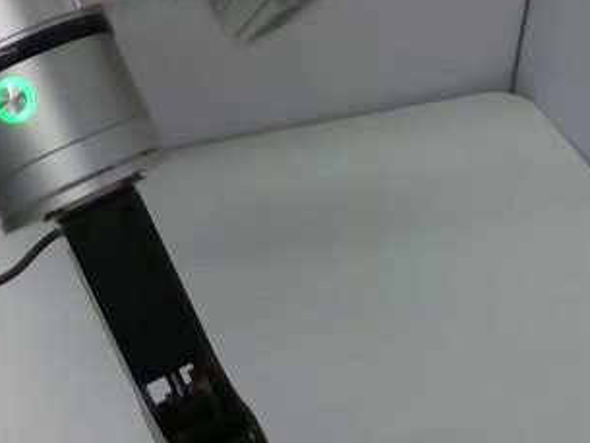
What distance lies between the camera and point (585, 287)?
575 mm

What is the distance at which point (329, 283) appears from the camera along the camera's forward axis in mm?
573

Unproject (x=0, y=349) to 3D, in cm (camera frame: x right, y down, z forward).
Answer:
(-13.0, 5.7, 52.4)

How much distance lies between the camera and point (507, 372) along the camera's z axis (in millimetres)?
540

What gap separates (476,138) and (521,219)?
5.9 cm

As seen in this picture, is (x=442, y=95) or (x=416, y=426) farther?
(x=442, y=95)

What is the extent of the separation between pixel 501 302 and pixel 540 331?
22 mm

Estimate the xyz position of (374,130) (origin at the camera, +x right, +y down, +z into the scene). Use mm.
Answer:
(42, -49, 650)

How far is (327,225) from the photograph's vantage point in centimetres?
59.8

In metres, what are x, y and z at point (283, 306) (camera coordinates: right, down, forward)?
(-0.005, 0.040, 0.563)

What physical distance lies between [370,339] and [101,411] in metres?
0.127

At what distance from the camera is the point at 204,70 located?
2.227ft

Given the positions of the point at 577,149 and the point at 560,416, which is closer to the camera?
the point at 560,416

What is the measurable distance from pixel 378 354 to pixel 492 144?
15.1 centimetres

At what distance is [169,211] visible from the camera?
0.601 m

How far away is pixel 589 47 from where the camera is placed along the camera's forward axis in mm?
649

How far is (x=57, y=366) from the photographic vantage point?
51.8 centimetres

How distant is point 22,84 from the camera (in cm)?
28.1

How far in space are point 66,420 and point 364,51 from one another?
0.308m
